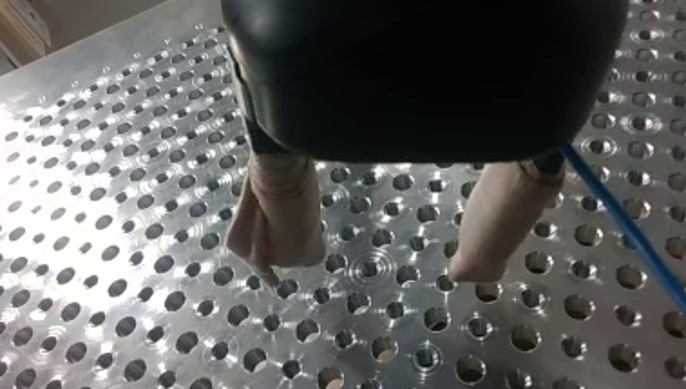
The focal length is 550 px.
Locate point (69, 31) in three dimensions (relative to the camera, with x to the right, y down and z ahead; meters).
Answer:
(-0.908, -0.541, 1.894)

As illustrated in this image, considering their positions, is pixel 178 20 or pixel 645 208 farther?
pixel 178 20

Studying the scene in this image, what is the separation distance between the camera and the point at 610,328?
164 millimetres

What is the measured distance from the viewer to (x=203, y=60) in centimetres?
31.4

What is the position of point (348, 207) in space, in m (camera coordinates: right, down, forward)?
(0.002, 0.005, 0.220)

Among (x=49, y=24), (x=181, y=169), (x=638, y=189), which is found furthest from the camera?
(x=49, y=24)

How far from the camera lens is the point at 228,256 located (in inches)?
8.62

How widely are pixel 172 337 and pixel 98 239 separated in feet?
0.228

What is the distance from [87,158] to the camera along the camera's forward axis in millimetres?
282

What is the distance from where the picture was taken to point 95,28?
6.166ft

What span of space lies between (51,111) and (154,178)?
10.4 centimetres

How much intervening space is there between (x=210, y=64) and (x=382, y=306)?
18.7cm

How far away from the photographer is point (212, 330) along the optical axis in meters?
0.198

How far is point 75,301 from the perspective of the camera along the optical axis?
0.223 meters

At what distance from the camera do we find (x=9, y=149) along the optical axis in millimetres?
304

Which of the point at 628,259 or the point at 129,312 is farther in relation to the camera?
the point at 129,312

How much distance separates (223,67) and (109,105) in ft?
0.215

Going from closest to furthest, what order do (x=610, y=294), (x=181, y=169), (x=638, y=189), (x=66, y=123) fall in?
(x=610, y=294) → (x=638, y=189) → (x=181, y=169) → (x=66, y=123)

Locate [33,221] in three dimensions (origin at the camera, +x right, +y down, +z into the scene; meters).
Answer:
(-0.143, 0.013, 0.261)

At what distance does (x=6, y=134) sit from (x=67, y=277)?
129mm

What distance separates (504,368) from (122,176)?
19.5 centimetres

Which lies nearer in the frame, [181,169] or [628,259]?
[628,259]

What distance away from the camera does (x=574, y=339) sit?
0.165 metres
